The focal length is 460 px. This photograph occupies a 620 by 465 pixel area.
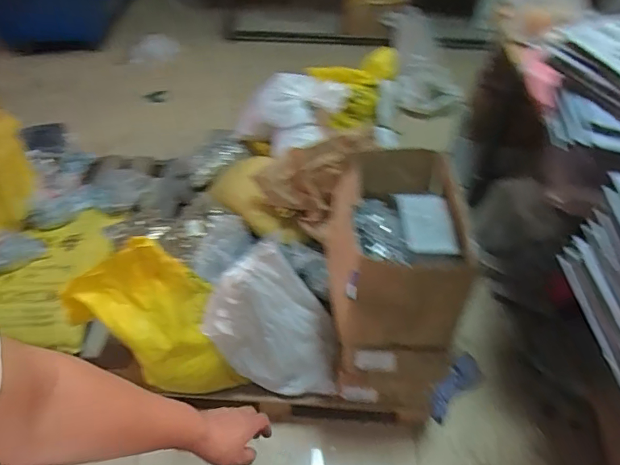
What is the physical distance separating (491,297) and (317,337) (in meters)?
0.821

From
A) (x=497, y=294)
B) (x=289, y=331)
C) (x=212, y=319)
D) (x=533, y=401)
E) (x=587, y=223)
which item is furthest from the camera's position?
(x=497, y=294)

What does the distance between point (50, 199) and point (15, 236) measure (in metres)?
0.185

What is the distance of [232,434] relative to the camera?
0.577 metres

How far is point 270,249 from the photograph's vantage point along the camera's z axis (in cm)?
116.6

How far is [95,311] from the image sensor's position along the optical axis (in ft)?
3.775

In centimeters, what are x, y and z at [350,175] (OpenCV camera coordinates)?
(12.0, -16.7, 134.0)

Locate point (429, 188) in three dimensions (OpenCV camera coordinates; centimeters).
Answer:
(33.3, -12.4, 127.4)

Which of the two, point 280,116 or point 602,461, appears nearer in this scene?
point 602,461

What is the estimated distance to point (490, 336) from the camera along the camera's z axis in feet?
5.629

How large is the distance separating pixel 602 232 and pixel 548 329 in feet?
3.173

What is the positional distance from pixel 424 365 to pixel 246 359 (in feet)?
1.527

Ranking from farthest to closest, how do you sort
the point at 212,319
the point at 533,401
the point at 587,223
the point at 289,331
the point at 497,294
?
the point at 497,294 > the point at 533,401 > the point at 289,331 > the point at 212,319 > the point at 587,223

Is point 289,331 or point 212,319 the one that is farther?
point 289,331

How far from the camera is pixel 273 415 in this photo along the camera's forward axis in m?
1.435

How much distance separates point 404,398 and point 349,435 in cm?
24.0

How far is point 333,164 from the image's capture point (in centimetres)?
135.5

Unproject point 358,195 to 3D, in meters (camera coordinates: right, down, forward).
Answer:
(0.145, -0.113, 1.371)

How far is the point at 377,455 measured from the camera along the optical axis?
54.31 inches

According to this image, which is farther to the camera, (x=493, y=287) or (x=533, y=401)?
(x=493, y=287)

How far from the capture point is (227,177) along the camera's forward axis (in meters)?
1.691

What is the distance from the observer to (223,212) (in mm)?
1602

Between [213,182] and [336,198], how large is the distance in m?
0.584
